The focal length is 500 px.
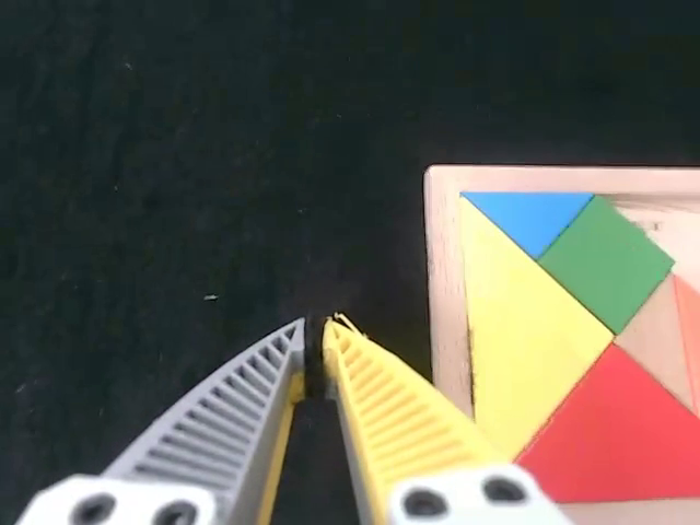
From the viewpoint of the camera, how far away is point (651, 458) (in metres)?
0.16

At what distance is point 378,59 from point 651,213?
0.12 m

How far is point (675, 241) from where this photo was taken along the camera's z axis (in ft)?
0.60

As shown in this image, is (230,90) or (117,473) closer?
(117,473)

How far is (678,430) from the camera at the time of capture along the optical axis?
16.6 centimetres

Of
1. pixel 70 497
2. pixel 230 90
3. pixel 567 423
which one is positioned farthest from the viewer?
pixel 230 90

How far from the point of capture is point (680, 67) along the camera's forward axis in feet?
0.66

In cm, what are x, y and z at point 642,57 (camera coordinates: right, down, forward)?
(12.4, -8.1, 20.2)

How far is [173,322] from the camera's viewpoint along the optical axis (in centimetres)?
16.5

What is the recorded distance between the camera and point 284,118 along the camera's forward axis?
0.603 feet

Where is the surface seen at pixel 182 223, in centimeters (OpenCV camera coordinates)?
(-5.4, -1.1, 17.2)

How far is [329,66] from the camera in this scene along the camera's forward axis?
0.624ft

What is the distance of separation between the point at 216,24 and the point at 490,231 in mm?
129

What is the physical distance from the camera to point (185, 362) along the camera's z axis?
162mm

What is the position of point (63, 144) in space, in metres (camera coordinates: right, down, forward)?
(-0.096, -0.039, 0.176)

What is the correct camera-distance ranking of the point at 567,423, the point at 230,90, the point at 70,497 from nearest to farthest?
the point at 70,497
the point at 567,423
the point at 230,90

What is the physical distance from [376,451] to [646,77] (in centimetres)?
19.4

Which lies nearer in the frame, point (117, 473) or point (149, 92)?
point (117, 473)

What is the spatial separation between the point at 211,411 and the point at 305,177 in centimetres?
10.2

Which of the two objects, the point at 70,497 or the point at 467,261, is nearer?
the point at 70,497

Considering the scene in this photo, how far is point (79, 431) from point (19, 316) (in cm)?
4.2

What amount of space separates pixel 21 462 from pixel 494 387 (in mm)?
151

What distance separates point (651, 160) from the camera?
0.19 metres
